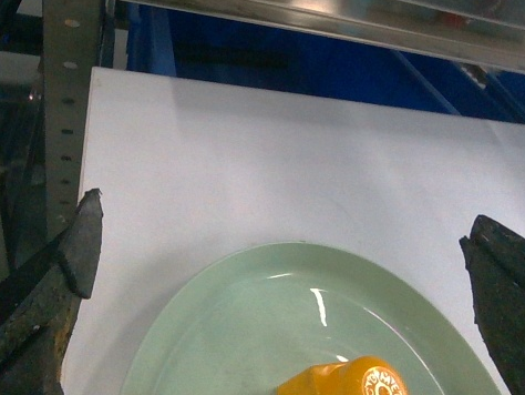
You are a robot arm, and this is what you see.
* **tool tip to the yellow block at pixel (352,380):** 96 mm.
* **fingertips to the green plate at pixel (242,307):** 135 mm.
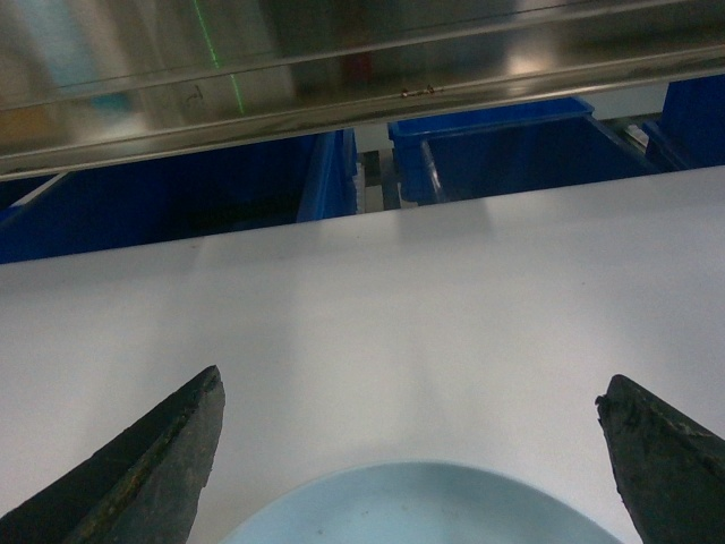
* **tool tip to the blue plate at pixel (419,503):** 85 mm.
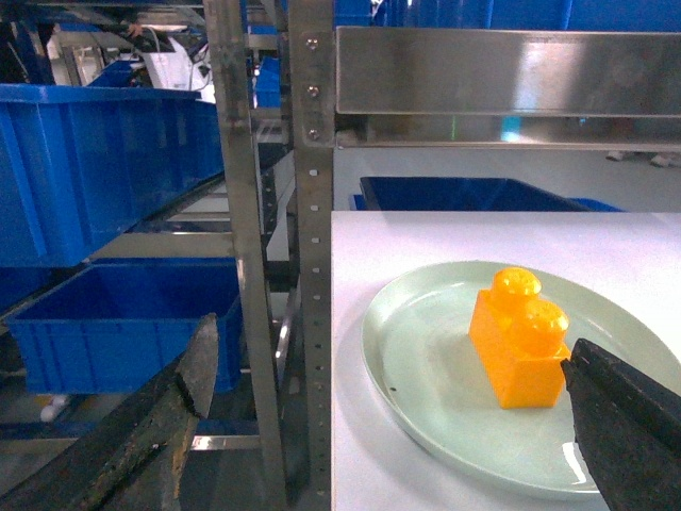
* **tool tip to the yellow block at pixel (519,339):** 144 mm.
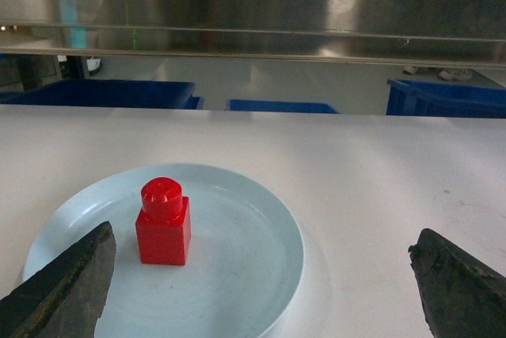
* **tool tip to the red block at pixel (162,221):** 148 mm.
